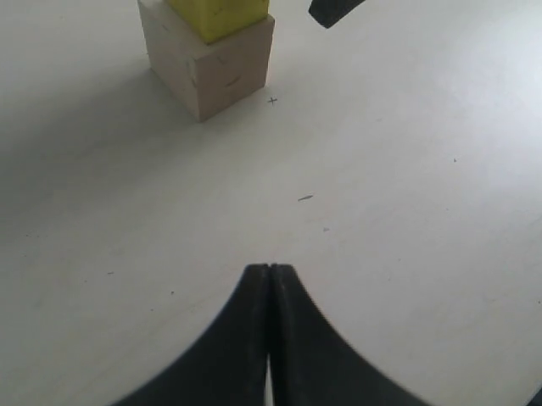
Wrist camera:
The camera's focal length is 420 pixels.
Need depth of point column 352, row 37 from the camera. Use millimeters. around 443 millimeters
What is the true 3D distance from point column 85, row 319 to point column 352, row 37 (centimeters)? around 37 centimeters
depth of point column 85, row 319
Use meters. around 0.30 meters
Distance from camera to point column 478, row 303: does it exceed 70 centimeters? nope
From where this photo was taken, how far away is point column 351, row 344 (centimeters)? around 31 centimeters
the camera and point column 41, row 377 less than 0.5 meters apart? yep
